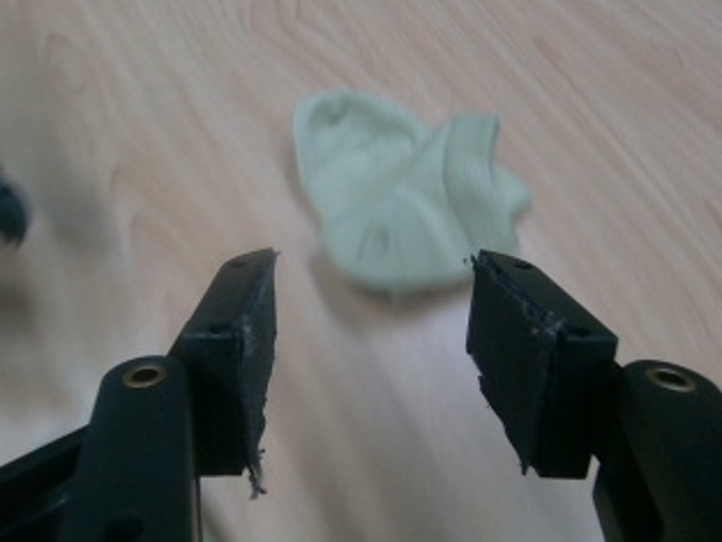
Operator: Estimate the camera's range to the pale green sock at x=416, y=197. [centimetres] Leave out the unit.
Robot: 20.3
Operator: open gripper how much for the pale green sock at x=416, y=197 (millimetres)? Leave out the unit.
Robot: 73
